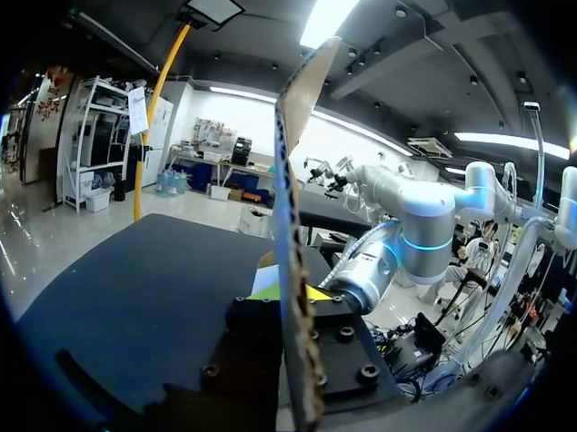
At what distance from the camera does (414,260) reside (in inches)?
11.98

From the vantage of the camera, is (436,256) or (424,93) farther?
(424,93)

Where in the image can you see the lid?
[290,180]

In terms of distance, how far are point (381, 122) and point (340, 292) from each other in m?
5.214

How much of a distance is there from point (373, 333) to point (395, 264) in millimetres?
1246

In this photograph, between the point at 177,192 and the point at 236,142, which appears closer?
the point at 177,192

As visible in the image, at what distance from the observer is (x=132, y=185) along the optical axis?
275.2 cm

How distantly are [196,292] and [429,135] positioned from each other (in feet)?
17.954

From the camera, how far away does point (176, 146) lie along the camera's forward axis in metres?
3.763

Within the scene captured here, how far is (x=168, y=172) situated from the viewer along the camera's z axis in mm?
3126

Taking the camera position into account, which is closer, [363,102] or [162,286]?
[162,286]

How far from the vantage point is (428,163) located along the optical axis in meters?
4.598

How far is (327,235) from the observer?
7.665ft

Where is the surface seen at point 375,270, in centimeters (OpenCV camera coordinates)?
(15.7, 9.9, 31.2)

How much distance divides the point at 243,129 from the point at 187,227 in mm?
4213

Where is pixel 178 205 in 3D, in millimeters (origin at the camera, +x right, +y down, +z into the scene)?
(-1856, -167, 2861)

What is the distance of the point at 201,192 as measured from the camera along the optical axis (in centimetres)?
398.4

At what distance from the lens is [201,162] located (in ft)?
12.796
